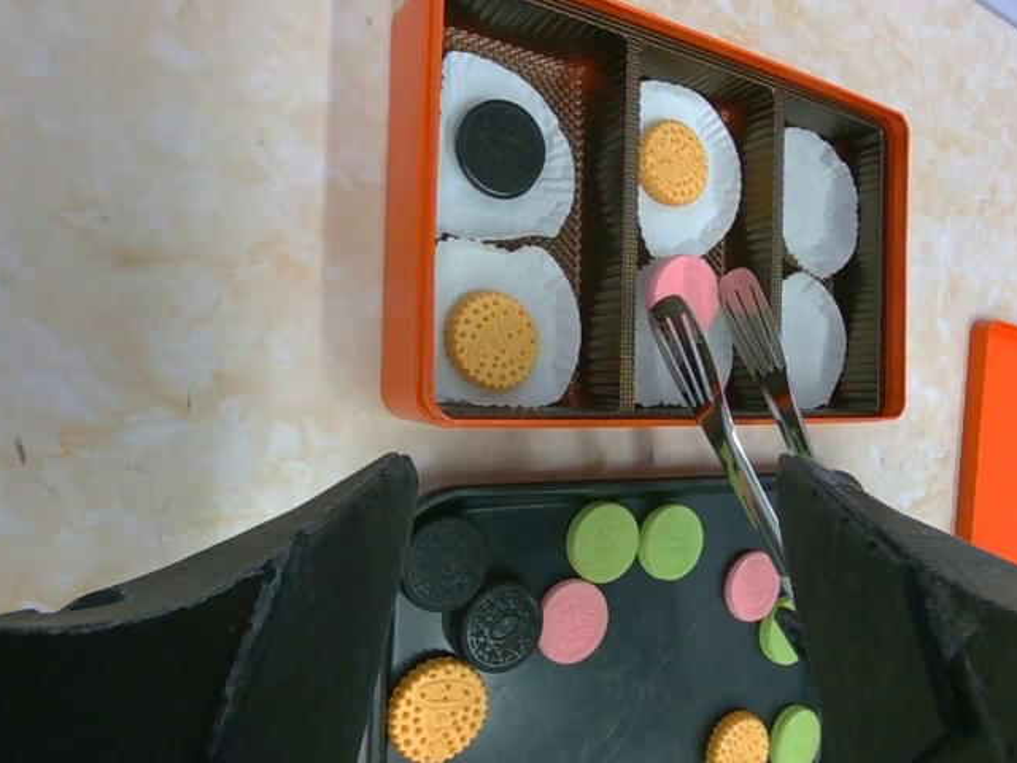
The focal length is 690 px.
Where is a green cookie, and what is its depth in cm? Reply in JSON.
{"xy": [603, 531], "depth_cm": 37.8}
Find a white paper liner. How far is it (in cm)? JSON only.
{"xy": [475, 215], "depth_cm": 33.6}
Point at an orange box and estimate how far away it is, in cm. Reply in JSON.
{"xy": [593, 43], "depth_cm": 34.7}
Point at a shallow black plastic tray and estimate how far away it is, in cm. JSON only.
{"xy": [630, 706], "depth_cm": 39.9}
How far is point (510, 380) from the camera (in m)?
0.338
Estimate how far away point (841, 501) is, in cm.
11.3
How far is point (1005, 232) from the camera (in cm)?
62.7
